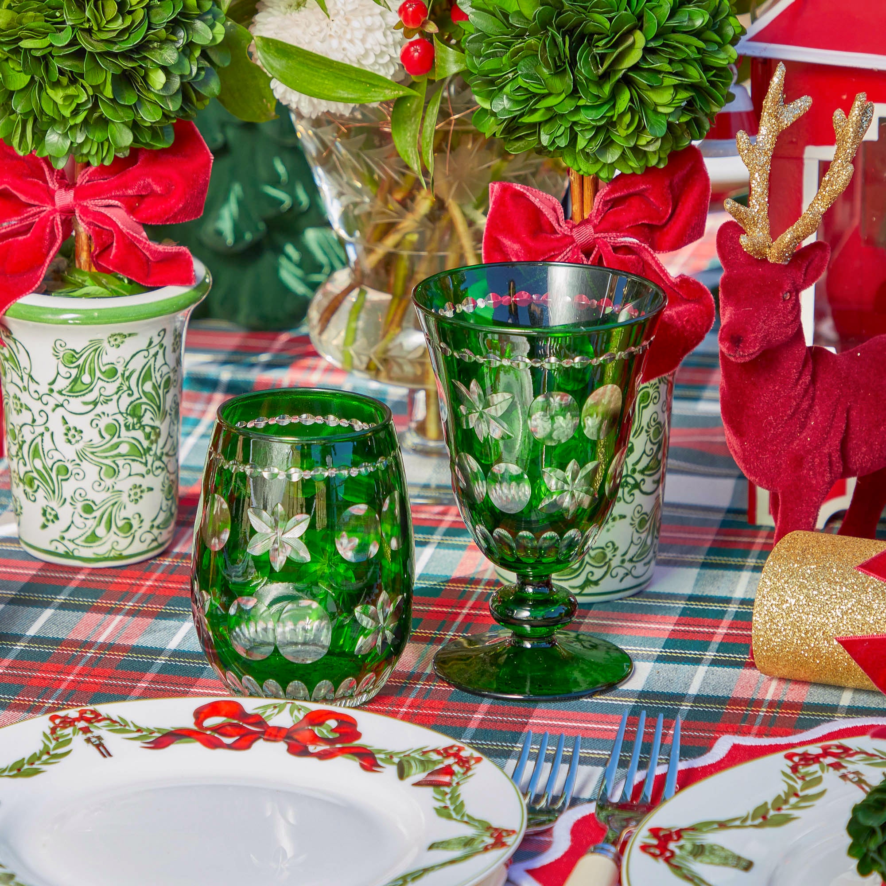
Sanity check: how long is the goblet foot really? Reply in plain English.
Roughly 78mm.
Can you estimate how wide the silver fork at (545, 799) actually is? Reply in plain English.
Roughly 22mm.
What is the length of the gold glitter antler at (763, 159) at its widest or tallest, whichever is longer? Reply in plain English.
I'd guess 79mm.
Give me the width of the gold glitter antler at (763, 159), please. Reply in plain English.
Maybe 47mm.
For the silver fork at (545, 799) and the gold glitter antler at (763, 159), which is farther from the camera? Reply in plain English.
I think the gold glitter antler.
